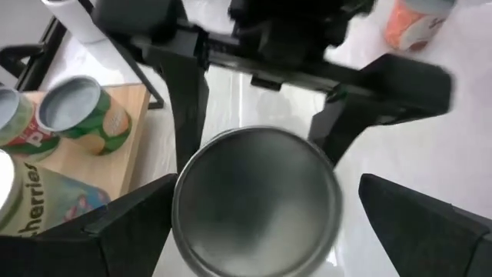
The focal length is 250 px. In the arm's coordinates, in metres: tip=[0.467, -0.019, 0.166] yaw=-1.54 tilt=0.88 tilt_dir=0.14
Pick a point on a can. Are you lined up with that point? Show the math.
Can: pixel (29, 142)
Where the gripper would land, going straight down: (271, 184)
Gap right in the picture ≈ -0.249 m
Gap up in the picture ≈ 0.087 m
Picture right, in the arm's axes = (cos(yaw), sin(yaw)) = (cos(-1.54), sin(-1.54)) = (0.031, -1.000)
Picture up, in the arm's axes = (-sin(yaw), cos(yaw)) = (1.000, 0.031)
Move = gap right × picture right + gap up × picture up = -0.249 × (0.031, -1.000) + 0.087 × (1.000, 0.031) = (0.079, 0.252) m
Target = tip + move = (0.467, -0.019) + (0.079, 0.252) = (0.546, 0.233) m
Distance to move = √(0.079² + 0.252²) = 0.264 m
Lined up (within 0.02 m)? 0.264 ≥ 0.02, so no
